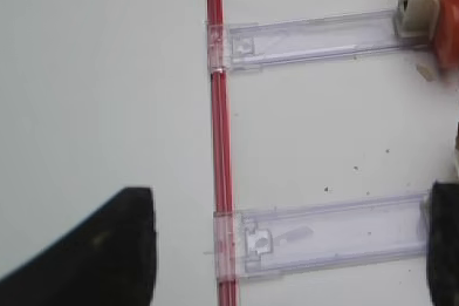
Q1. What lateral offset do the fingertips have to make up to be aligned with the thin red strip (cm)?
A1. 4.3 to the left

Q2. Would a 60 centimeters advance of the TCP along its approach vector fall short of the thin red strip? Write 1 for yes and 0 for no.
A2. 0

